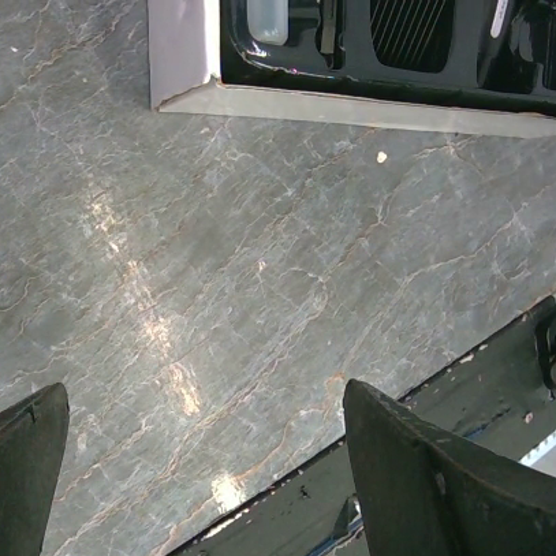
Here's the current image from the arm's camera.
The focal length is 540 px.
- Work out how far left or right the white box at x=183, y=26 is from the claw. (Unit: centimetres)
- 0.8 centimeters left
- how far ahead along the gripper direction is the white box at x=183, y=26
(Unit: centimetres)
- About 13.3 centimeters
